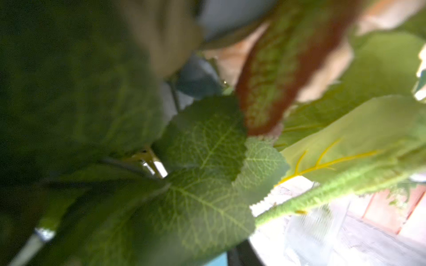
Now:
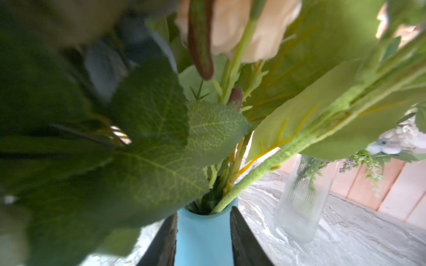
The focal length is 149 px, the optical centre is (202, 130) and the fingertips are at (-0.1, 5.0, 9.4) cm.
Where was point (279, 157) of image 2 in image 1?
[306, 202]
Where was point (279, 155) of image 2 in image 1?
[306, 199]
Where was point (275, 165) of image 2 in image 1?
[301, 209]
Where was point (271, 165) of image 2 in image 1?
[295, 207]
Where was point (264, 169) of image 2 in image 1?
[288, 211]
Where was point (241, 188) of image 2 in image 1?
[262, 223]
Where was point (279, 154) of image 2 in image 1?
[306, 197]
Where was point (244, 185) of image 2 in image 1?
[264, 221]
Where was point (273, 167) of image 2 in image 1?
[298, 211]
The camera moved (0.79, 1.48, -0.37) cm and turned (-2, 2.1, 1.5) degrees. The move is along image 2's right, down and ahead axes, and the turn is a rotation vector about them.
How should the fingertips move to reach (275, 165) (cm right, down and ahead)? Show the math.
In image 1: (301, 209)
Lens distortion: small, but non-square pixels can throw off triangulation
Estimated depth ≈ 8.9 cm
Right of the camera = (x - centre x) * depth / focal length = (275 - 202) * 8.9 / 149 = 4.4 cm
Down from the camera = (y - centre y) * depth / focal length = (165 - 130) * 8.9 / 149 = 2.1 cm
Offset = (right, down, depth) - fingertips = (4.4, 2.1, 8.9) - (-0.1, 5.0, 9.4) = (4.5, -2.9, -0.5) cm
Between the fingers? no
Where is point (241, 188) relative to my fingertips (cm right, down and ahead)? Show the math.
In image 1: (262, 223)
Lens distortion: small
Without the rotation = (262, 223) rotated by (2, -2.1, -1.5) degrees = (257, 213)
Shift in y = 213 - 188 = 25 px
Pixels from centre = 213 - 130 = 83 px
Depth = (focal length * move down - pixels from centre * move ahead) / shift = (149 * 1.48 - 83 * (-0.37)) / 25 = (220.52 - (-30.71)) / 25 = 251.23 / 25 = 10.0 cm
Right of the camera ≈ 2.7 cm
Down from the camera ≈ 3.7 cm
Offset = (right, down, depth) - fingertips = (2.7, 3.7, 10.0) - (-0.1, 5.0, 9.4) = (2.8, -1.3, 0.6) cm
Between the fingers? maybe
